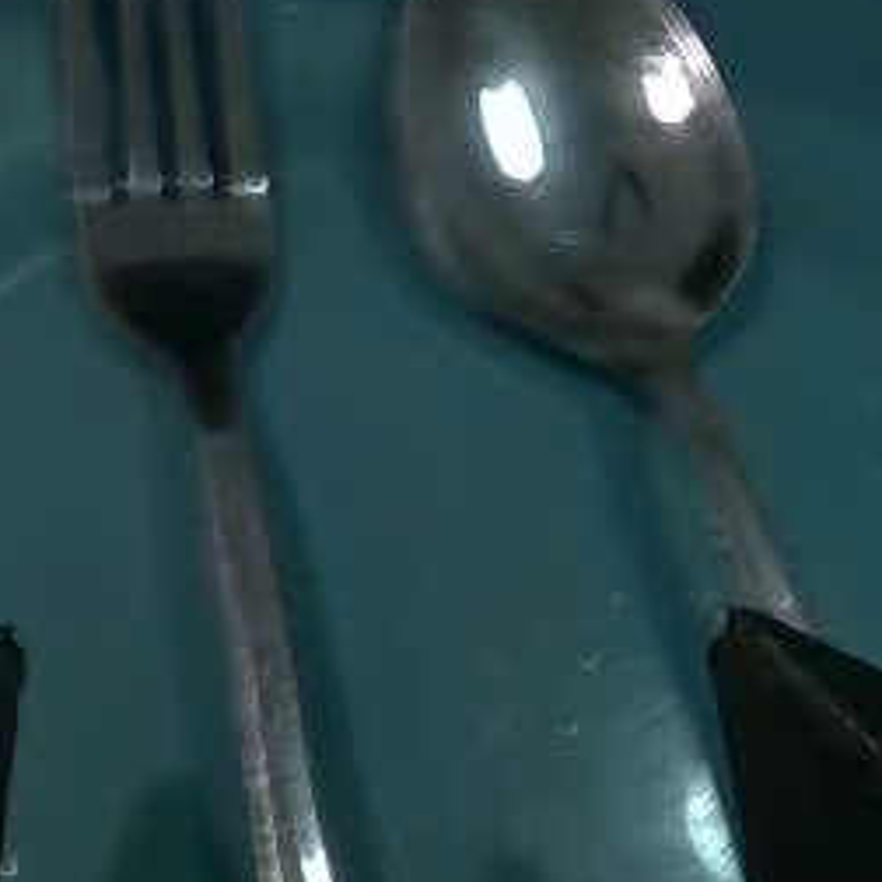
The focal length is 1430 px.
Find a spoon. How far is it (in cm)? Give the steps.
Location: (579, 162)
Edge pixels: (447, 279), (753, 245)
Size in pixels = √((753 - 447)² + (279 - 245)²) = 308 px
Actual size ≈ 3.5 cm
Distance = focal length × actual size / size in pixels = 1430 × 3.5 / 308 = 16.2 cm
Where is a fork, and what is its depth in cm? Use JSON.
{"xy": [215, 407], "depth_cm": 15.2}
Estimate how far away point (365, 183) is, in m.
0.17
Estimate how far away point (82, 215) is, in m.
0.16
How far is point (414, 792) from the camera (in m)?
0.13
